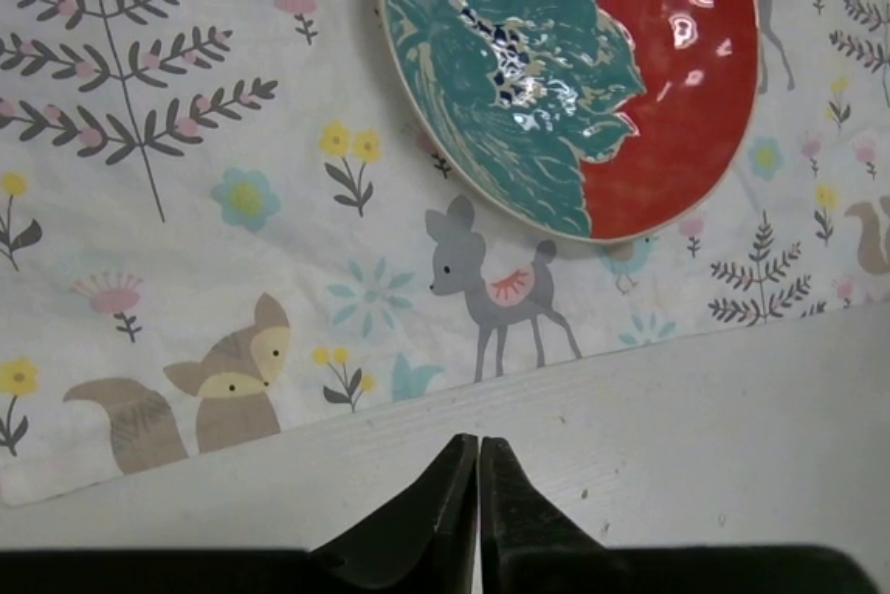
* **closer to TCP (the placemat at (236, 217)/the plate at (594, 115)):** placemat
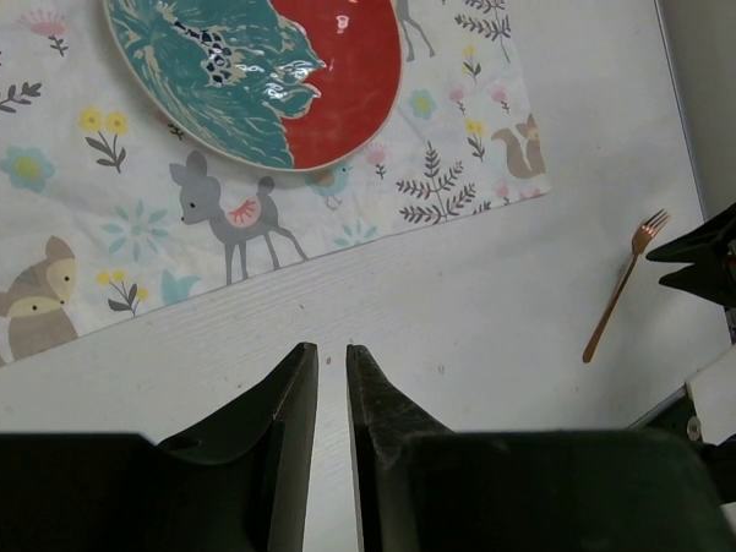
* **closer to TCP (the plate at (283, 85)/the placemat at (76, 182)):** placemat
